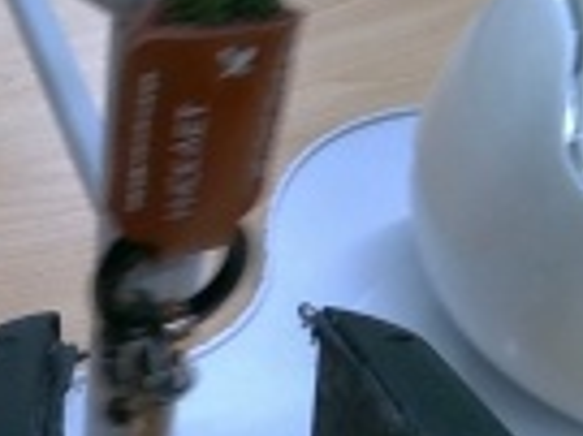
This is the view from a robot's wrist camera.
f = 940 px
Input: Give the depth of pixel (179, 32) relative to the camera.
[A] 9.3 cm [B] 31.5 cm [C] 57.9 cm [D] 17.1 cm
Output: A
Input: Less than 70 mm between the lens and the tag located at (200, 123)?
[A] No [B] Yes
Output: A
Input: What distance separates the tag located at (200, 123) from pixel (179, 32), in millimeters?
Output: 9 mm.
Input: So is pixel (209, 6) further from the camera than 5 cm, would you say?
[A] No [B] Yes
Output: B
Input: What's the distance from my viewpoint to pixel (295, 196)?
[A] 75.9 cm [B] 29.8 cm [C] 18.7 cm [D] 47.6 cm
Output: B
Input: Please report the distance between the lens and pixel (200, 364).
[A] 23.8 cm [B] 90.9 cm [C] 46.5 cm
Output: A
